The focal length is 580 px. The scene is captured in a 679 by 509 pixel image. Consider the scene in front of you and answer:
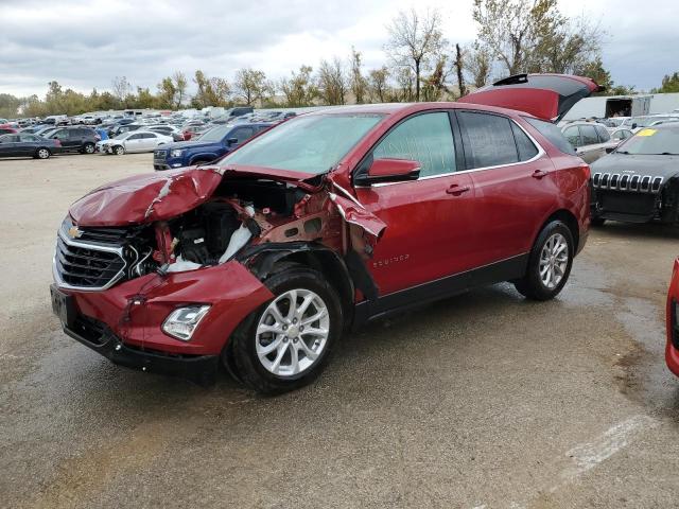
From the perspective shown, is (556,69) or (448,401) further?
(556,69)

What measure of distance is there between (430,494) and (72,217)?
2.68m

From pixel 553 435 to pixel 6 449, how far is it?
2.95 meters

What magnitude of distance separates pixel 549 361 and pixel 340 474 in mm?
2000

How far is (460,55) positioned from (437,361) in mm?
40094

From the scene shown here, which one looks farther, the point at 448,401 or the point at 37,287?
the point at 37,287

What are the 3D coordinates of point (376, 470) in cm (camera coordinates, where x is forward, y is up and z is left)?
(285, -106, -18)

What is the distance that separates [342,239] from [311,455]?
1350 millimetres

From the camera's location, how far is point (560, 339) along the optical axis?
14.8 ft

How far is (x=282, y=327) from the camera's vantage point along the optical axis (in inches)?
137

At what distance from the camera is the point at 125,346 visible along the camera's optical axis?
10.4ft

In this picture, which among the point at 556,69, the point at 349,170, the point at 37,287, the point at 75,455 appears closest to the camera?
the point at 75,455

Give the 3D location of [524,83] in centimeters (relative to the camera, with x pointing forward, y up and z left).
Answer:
(679, 201, -217)

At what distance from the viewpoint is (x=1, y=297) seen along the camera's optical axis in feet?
19.0

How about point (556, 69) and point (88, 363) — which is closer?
point (88, 363)

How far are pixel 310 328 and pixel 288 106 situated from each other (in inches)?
3102

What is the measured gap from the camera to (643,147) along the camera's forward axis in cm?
919

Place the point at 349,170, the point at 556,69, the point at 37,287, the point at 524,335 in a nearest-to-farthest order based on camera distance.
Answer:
1. the point at 349,170
2. the point at 524,335
3. the point at 37,287
4. the point at 556,69

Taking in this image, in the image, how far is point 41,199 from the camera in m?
13.4

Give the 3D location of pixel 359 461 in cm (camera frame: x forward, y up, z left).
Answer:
(292, -105, -10)

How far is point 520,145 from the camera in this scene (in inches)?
200

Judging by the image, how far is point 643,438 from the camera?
3105 mm

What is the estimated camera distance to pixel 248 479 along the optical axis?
9.17 ft
